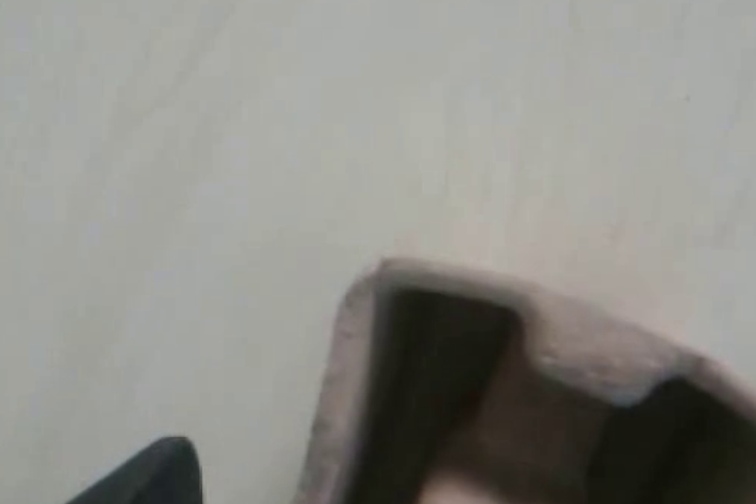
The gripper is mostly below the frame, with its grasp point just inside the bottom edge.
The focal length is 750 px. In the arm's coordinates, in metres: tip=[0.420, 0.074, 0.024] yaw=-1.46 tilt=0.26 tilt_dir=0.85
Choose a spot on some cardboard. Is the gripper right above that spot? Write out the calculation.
Cardboard: pixel (498, 459)
Going straight down, the gripper lands at: (460, 487)
Offset right in the image ≈ 0.007 m
Offset up in the image ≈ 0.005 m
Image right, in the arm's axes = (cos(yaw), sin(yaw)) = (cos(-1.46), sin(-1.46)) = (0.111, -0.994)
Image up, in the arm's axes = (-sin(yaw), cos(yaw)) = (0.994, 0.111)
Move = offset right * image right + offset up * image up = 0.007 * (0.111, -0.994) + 0.005 * (0.994, 0.111) = (0.006, -0.006) m
Goal = tip + move = (0.420, 0.074) + (0.006, -0.006) = (0.426, 0.068) m
Distance to move = sqrt(0.006^2 + (-0.006)^2) = 0.008 m
Lined up (within 0.02 m)? 0.008 < 0.02, so yes
